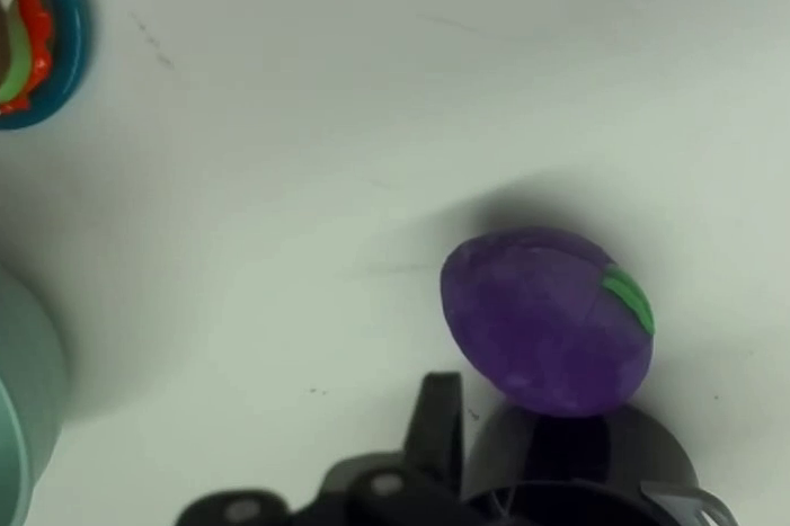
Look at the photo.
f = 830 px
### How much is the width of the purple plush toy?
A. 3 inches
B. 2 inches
A. 3 inches

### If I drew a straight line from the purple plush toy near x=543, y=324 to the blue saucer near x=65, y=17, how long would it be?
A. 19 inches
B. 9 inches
B. 9 inches

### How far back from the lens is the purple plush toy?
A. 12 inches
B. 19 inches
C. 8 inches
A. 12 inches

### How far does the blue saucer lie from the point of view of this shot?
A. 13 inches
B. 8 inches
A. 13 inches

